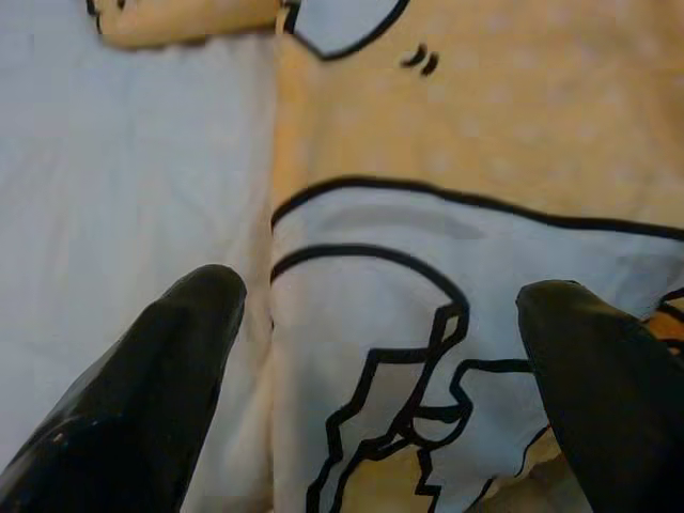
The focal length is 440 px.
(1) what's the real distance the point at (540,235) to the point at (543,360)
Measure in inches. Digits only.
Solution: 3.6
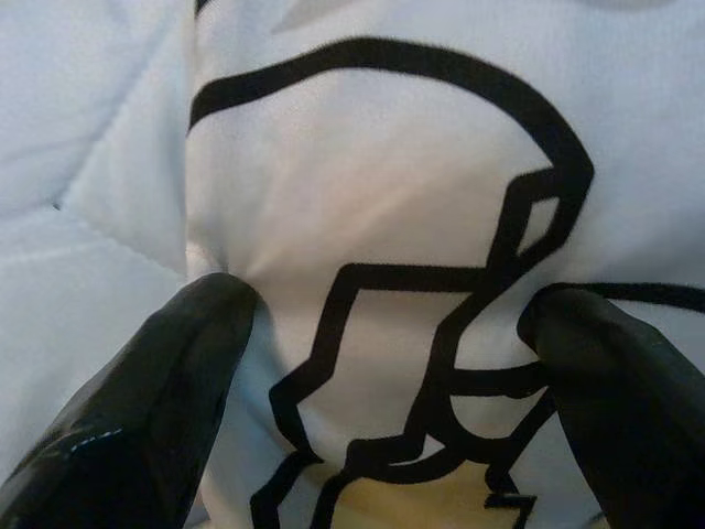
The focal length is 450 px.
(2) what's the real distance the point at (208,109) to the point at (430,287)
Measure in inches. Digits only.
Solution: 2.2
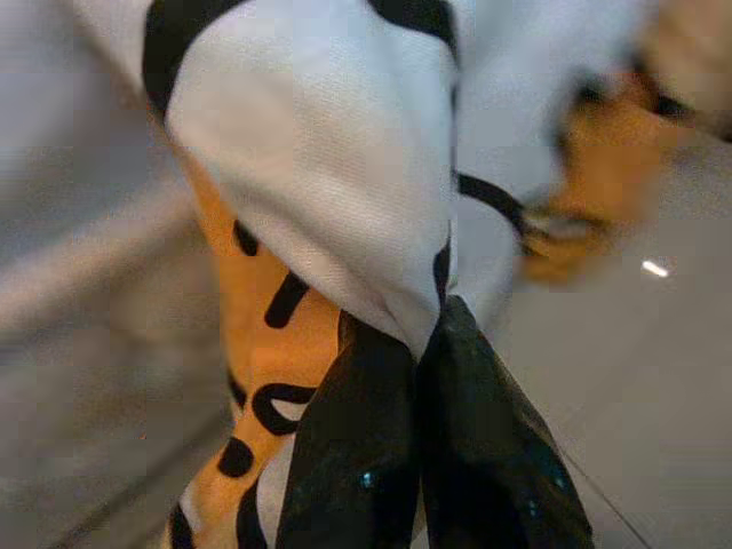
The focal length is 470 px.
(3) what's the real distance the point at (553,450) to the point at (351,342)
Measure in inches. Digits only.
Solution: 1.2
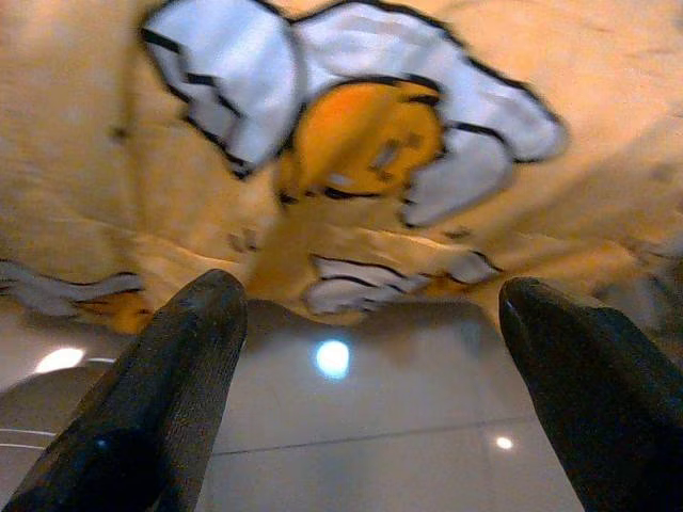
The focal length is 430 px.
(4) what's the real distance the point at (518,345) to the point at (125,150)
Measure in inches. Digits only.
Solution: 11.0
